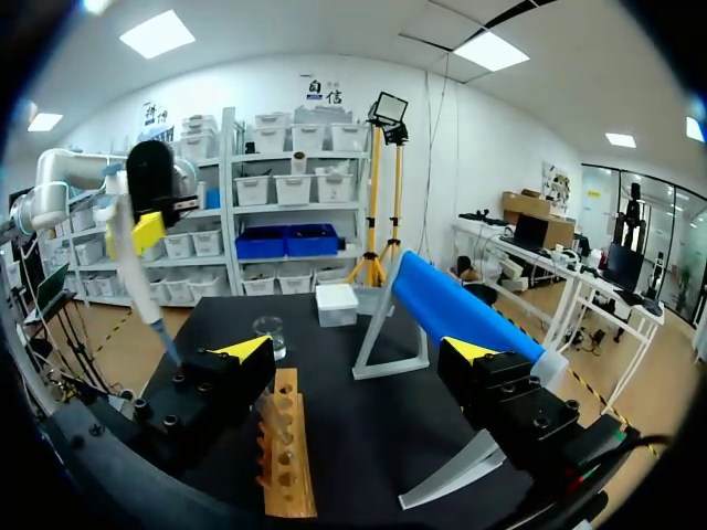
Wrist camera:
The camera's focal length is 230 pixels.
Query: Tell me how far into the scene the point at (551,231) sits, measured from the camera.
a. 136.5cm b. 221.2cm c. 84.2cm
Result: b. 221.2cm
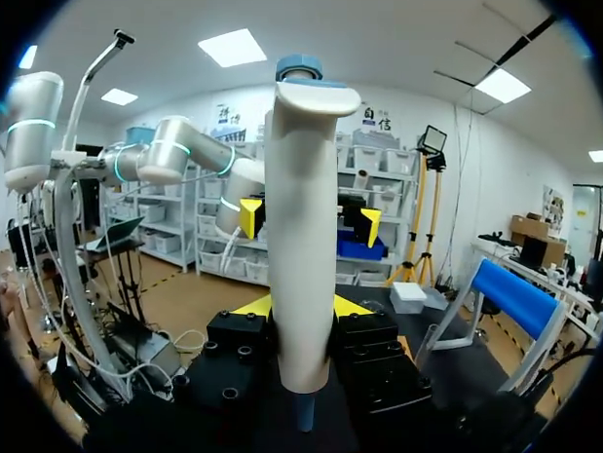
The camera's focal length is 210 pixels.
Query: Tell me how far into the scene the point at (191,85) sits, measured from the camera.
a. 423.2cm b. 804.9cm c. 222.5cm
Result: c. 222.5cm
